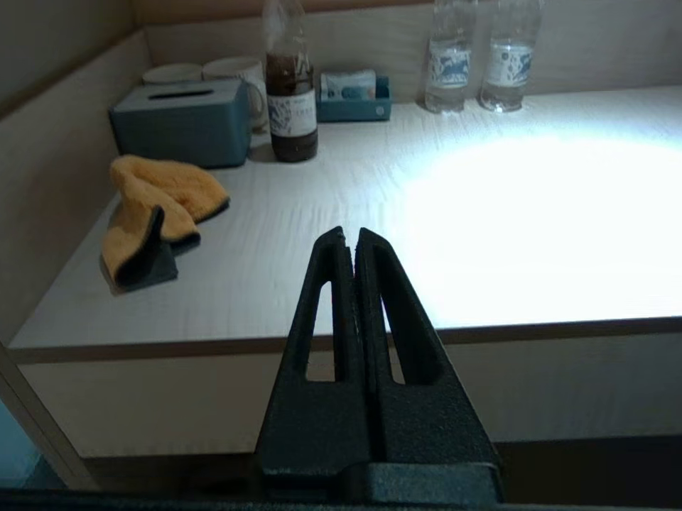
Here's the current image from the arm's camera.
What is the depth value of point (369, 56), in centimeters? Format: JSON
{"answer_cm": 74.2}

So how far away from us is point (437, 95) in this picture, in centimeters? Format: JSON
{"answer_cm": 73.5}

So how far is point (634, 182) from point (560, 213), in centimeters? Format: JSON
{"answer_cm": 12.0}

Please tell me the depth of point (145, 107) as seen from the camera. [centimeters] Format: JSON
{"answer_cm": 56.4}

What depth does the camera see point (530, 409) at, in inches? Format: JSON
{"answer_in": 17.2}

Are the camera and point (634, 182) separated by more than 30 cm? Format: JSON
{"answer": true}

